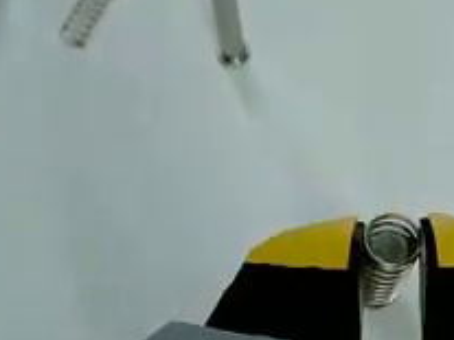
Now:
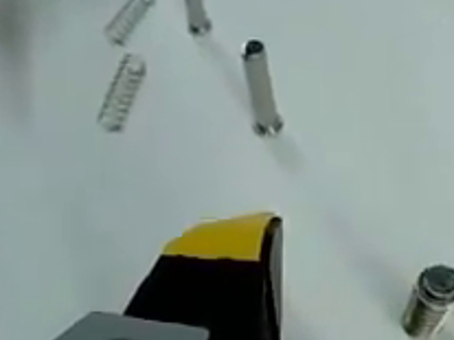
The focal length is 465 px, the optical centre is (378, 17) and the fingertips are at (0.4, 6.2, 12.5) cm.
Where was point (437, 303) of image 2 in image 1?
[386, 272]
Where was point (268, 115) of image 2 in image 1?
[234, 44]
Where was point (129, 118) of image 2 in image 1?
[92, 33]
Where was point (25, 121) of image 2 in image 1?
out of view
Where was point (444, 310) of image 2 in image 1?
[396, 279]
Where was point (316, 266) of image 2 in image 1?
[264, 213]
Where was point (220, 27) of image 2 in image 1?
out of view
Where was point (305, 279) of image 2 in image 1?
[259, 221]
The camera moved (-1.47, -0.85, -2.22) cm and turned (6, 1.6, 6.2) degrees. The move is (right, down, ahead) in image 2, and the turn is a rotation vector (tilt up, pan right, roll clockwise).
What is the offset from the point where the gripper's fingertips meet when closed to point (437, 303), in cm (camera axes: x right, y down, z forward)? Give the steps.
In image 1: (386, 272)
Lens distortion: too large to triangulate
Depth ≈ 13.1 cm
Right of the camera ≈ 2.0 cm
Down from the camera ≈ 9.4 cm
Offset = (right, down, depth) - fingertips = (2.0, 9.4, 13.1) - (0.4, 6.2, 12.5) = (1.6, 3.2, 0.6) cm
Between the fingers? no
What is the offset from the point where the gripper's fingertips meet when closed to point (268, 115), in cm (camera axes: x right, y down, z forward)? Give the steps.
In image 1: (234, 44)
Lens distortion: small
Corrected for the turn = (234, 44) rotated by (-6, -1.6, -6.2) degrees = (224, 110)
Disparity in x = 224 - 268 = -44 px
Pixels from centre = 224 - 378 = -154 px
Depth = (focal length * move right - pixels from centre * move ahead) / disparity = (465 * (-1.47) - (-154) * (-2.22)) / (-44) = (-683.55 - 341.88) / (-44) = -1025.43 / (-44) = 23.3 cm
Right of the camera ≈ -5.7 cm
Down from the camera ≈ 5.1 cm
Offset = (right, down, depth) - fingertips = (-5.7, 5.1, 23.3) - (0.4, 6.2, 12.5) = (-6.1, -1.1, 10.8) cm
Between the fingers? no
